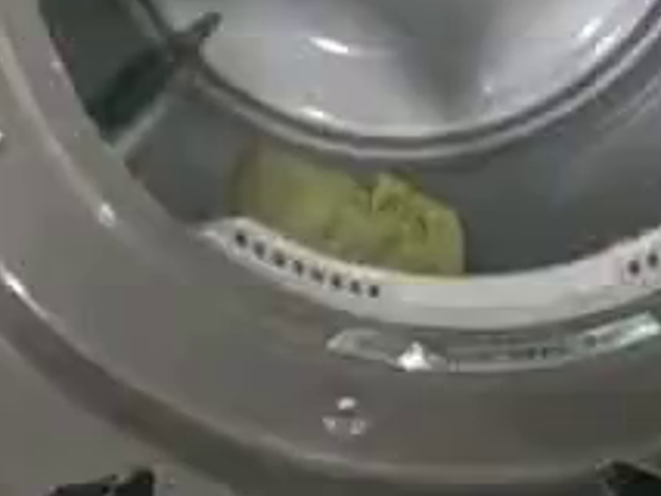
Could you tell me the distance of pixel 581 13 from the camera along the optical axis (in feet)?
0.391

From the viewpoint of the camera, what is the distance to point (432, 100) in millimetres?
122

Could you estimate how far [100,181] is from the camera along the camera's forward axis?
0.055 meters

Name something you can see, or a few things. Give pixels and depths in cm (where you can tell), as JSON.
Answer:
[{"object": "dryer", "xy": [355, 336], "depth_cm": 5.9}, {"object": "clothes", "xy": [352, 215]}]

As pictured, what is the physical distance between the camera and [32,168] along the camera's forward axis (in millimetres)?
53

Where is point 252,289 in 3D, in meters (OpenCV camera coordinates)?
(-0.004, 0.002, 0.058)

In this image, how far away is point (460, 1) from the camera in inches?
4.78

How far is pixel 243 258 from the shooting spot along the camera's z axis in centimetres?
5.9

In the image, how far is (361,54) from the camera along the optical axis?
12.3 centimetres

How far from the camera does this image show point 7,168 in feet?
0.174

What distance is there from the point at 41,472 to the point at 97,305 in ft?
0.034

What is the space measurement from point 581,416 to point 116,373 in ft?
0.086

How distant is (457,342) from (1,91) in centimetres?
2.9

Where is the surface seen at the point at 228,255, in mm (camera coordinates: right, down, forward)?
(-6, 0, 58)
